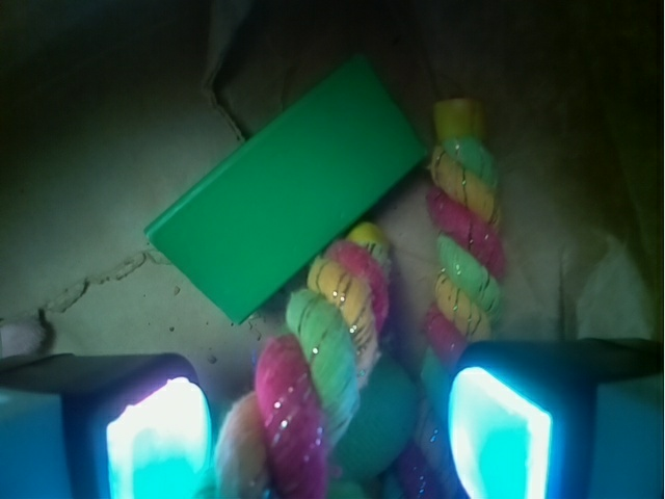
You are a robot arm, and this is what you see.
Prompt: the depth at the green block at <292, 187>? (Unit: cm) Write numbers in words.
Response: eight centimetres

Prompt: So which is further, pixel <193, 151> or pixel <239, 167>?
Response: pixel <193, 151>

Prompt: Please report the distance between the lens and pixel <269, 48>. (Unit: cm) Write numbers in words.
Response: nine centimetres

Prompt: What's the depth of pixel <73, 260> in this frame? (Unit: cm) Write numbers in words.
Response: ten centimetres

Prompt: From this vantage point, how far off is pixel <118, 278>? (Unit: cm) Write numbers in words.
Response: ten centimetres

